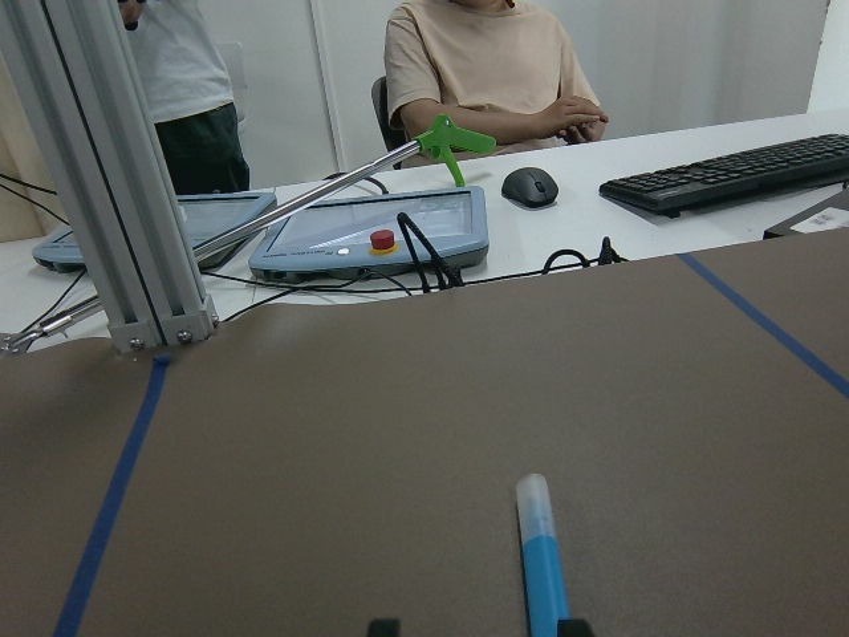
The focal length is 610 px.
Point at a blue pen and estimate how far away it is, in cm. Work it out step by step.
Location: (540, 554)
Opposite edges: (522, 558), (559, 553)
Size in pixels = sqrt((559 - 522)^2 + (558 - 553)^2) = 37 px
True size: about 1.5 cm
Depth = focal length * true size / size in pixels = 610 * 1.5 / 37 = 24.7 cm
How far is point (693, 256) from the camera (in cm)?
49.2
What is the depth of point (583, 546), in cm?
26.6
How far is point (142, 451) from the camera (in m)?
0.349
